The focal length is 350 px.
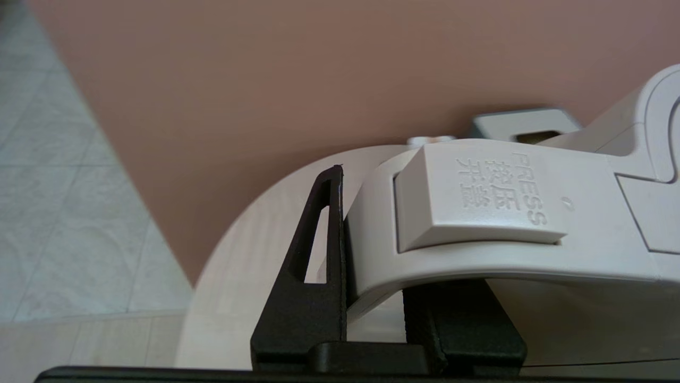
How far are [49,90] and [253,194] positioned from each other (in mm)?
1582

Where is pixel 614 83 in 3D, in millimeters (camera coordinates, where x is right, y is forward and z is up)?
(430, 546, 178)

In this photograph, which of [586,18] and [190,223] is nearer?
[586,18]

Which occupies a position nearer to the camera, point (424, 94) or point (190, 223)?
point (424, 94)

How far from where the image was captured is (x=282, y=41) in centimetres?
42.6

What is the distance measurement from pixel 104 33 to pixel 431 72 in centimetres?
41.0

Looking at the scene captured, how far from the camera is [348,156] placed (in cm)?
55.7

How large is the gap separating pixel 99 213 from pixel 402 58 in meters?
1.290

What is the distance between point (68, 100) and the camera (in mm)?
1572

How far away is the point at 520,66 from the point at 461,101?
0.091m

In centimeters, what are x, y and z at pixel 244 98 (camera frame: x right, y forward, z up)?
(-14.0, 49.2, 13.8)

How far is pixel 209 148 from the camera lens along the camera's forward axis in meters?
0.568

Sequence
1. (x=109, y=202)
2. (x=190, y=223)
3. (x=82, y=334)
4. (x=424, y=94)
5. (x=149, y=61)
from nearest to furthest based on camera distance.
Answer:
(x=149, y=61) → (x=424, y=94) → (x=190, y=223) → (x=82, y=334) → (x=109, y=202)

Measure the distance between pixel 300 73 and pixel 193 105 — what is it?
16.3 centimetres

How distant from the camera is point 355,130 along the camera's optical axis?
56.7 centimetres

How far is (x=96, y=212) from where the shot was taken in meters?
1.268

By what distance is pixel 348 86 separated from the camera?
494mm

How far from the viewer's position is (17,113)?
1486 millimetres

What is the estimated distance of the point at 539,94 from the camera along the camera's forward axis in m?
0.548

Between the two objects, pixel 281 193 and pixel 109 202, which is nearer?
pixel 281 193

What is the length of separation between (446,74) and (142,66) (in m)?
0.408

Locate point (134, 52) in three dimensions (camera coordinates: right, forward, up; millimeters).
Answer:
(-254, 419, 175)

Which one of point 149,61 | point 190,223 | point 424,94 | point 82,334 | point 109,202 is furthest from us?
point 109,202
